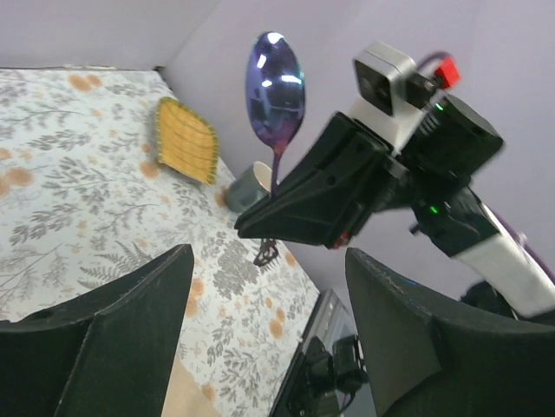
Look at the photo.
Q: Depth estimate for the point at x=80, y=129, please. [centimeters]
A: Maybe 57.6 cm.
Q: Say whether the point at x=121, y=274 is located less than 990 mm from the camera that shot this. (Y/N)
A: Y
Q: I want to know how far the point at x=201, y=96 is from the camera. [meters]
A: Somewhere near 0.885 m.
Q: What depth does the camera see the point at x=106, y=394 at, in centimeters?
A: Looks like 7.3 cm.
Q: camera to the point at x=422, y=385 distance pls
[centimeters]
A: Looks like 7.3 cm.
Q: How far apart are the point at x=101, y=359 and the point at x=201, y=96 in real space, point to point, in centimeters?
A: Somewhere around 89.0 cm.
